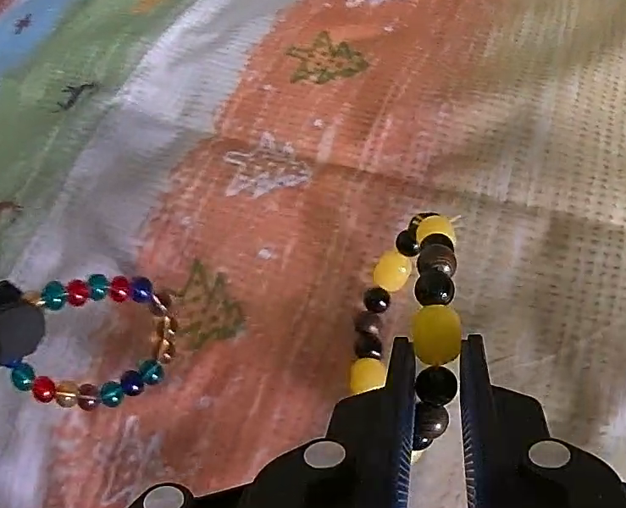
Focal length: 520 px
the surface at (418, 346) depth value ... 117mm
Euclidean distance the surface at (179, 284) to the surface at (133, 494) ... 85mm
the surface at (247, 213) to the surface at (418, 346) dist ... 117mm
